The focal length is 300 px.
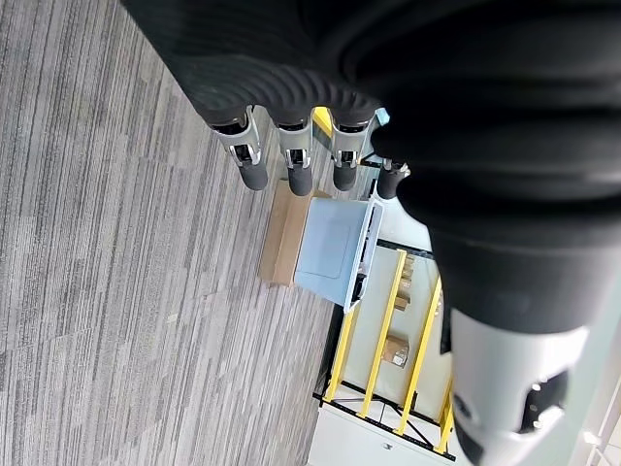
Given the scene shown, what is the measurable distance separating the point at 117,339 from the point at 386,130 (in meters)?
0.851

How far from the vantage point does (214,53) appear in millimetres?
75

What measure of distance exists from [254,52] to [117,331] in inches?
32.36

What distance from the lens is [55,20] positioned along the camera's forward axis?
46.4 cm

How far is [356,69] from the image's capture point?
6.3cm

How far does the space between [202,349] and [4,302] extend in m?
0.597

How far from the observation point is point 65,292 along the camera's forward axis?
0.589m

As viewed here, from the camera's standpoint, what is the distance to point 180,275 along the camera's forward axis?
0.847 meters

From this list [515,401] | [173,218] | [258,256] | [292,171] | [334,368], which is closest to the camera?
[515,401]

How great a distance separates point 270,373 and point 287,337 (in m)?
0.205

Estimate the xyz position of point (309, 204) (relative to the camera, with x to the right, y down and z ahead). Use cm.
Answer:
(-3.0, -17.1, 112.0)

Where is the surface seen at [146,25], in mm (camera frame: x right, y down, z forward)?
(-40, -52, 70)

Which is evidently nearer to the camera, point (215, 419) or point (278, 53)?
point (278, 53)

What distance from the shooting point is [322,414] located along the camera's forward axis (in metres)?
2.811

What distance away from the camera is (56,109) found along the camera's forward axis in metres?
0.499

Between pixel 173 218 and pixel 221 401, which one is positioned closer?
pixel 173 218

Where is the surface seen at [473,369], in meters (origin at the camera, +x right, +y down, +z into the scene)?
(0.034, 0.026, 0.066)

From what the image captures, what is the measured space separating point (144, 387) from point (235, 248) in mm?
476

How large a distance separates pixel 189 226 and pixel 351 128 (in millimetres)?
778

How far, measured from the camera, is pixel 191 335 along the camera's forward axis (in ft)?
3.155

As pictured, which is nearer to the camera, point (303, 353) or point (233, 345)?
point (233, 345)

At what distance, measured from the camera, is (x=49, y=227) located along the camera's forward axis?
1.759ft

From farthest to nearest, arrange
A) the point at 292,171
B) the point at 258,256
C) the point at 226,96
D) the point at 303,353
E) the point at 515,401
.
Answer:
the point at 303,353, the point at 258,256, the point at 292,171, the point at 226,96, the point at 515,401
